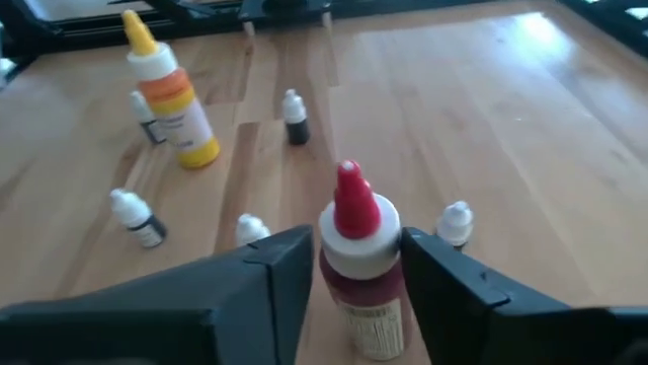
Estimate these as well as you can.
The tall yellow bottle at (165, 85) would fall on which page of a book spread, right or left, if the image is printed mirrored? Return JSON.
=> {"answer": "right"}
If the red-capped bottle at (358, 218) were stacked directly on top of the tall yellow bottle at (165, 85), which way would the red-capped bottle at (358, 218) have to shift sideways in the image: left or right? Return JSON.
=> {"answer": "left"}
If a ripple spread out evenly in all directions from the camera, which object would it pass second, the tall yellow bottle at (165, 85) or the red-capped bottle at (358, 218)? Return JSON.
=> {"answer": "the tall yellow bottle"}
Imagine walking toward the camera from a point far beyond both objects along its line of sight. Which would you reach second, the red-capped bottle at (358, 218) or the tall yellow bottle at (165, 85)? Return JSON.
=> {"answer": "the red-capped bottle"}
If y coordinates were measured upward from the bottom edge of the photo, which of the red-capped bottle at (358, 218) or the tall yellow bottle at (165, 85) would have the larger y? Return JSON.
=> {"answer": "the tall yellow bottle"}
